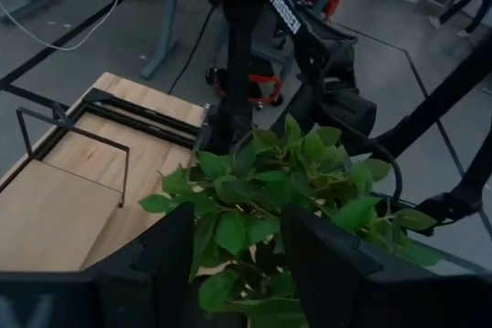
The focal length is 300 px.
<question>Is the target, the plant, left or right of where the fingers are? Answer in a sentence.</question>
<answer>Horizontally, the plant is offset from the gripper to the right.</answer>
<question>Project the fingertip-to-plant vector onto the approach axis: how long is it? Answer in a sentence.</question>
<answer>Depth-wise, along the approach, the plant lies in front of the fingers by 0.144 meters.</answer>
